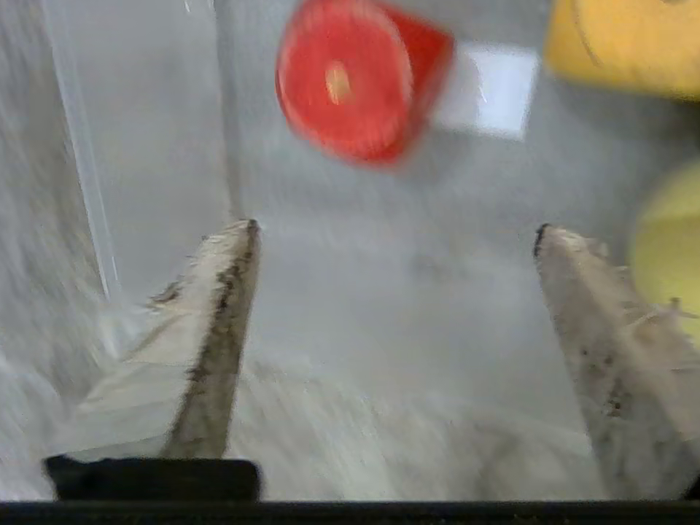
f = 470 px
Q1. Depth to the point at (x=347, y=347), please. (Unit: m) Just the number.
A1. 0.272

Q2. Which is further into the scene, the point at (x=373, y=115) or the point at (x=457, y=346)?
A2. point at (x=457, y=346)

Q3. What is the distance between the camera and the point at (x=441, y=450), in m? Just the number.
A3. 0.270

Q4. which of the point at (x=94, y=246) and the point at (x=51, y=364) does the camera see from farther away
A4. point at (x=51, y=364)

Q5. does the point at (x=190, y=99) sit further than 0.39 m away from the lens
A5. No

